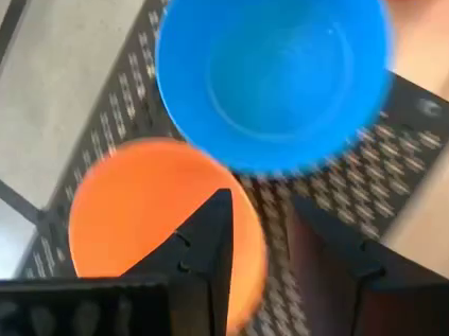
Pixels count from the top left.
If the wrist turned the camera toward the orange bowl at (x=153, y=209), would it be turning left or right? left
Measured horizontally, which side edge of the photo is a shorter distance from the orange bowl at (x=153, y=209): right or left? left
